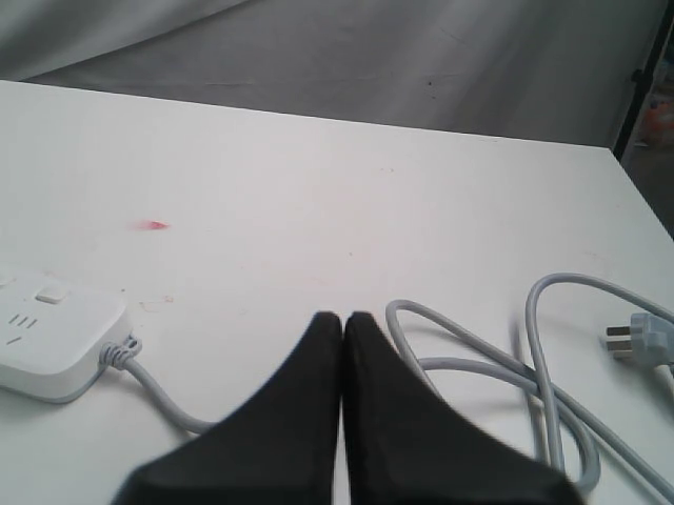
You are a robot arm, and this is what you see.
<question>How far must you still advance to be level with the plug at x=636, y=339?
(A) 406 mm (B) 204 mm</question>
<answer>B</answer>
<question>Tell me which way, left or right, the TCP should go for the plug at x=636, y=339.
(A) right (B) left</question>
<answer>A</answer>
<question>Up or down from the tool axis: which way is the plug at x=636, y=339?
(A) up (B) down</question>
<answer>B</answer>
